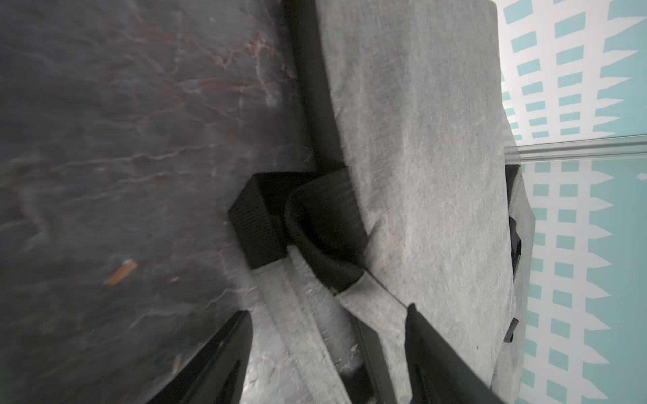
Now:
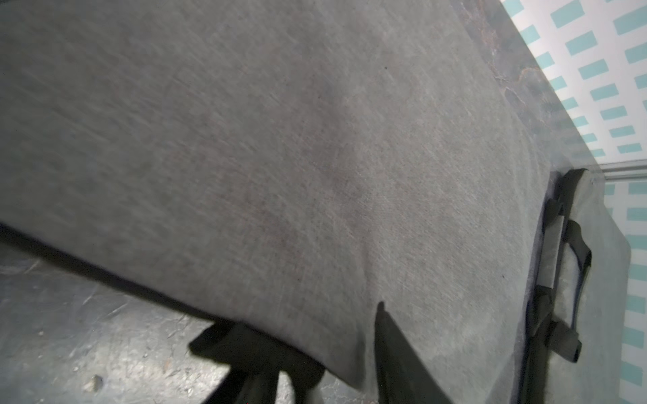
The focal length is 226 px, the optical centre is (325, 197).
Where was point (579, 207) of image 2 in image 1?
[514, 201]
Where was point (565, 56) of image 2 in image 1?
[508, 52]
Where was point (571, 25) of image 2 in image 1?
[519, 22]
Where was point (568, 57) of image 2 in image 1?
[511, 54]
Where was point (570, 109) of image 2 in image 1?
[503, 101]
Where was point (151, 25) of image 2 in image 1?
out of view
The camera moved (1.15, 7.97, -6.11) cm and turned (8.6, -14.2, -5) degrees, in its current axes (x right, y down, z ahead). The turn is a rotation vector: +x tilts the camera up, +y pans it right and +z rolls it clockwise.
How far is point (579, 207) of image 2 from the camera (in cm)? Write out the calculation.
Same point in image 1: (514, 201)
Lens distortion: small
Corrected for the turn = (514, 201) rotated by (-8.6, 14.2, 5) degrees = (641, 267)
Parallax in x = 641 − 579 = 62 px
Pixels from centre = 641 − 325 = 316 px
Depth = (focal length × move right − pixels from centre × move ahead) / parallax = (226 × 1.15 − 316 × (-6.11)) / 62 = (259.9 − (-1930.76)) / 62 = 2190.66 / 62 = 35.3 cm
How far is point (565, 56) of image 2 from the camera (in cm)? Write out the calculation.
Same point in image 1: (508, 52)
Lens distortion: small, but non-square pixels can throw off triangulation
Depth ≈ 39.4 cm
